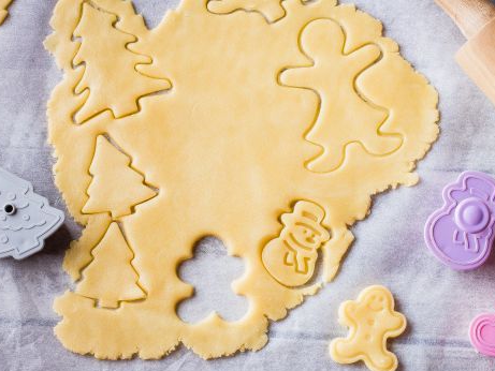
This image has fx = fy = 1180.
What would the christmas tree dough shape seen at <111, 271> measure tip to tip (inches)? I'd guess 2.0 inches.
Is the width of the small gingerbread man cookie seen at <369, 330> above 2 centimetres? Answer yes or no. yes
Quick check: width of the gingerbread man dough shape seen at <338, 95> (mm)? Probably around 63 millimetres.
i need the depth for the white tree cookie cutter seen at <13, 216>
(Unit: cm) Depth: 70.1 centimetres.
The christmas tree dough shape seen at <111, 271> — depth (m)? Approximately 0.709 metres.
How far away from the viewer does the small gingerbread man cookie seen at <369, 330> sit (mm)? About 699 millimetres from the camera.
